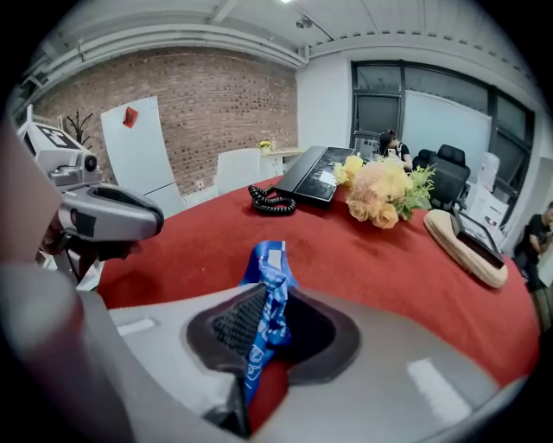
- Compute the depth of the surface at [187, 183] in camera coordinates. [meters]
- 1.658 m.
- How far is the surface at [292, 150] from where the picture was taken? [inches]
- 83.6 in.
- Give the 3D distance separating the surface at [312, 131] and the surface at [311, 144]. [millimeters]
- 304 mm.
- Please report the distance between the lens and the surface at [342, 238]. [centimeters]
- 16.9 cm.
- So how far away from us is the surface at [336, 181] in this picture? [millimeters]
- 226 mm.
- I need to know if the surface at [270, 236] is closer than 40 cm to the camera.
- Yes.
